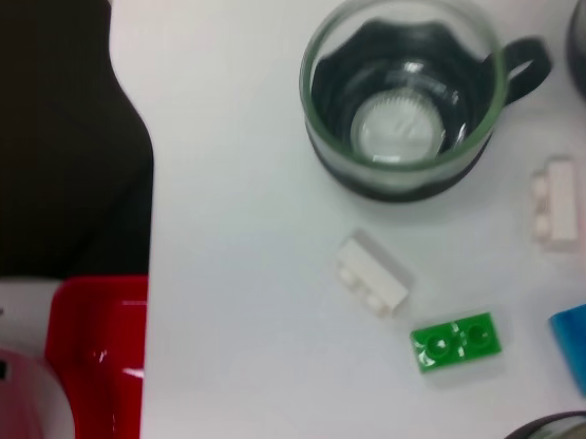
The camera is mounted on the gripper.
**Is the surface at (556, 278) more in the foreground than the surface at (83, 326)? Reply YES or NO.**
YES

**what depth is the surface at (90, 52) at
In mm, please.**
~787 mm

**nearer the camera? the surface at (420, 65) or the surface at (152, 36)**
The surface at (420, 65)

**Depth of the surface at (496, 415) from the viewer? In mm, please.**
~246 mm

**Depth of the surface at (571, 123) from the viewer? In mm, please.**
~275 mm

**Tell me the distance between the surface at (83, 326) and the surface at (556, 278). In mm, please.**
~667 mm

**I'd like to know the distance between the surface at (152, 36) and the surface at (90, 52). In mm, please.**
~520 mm

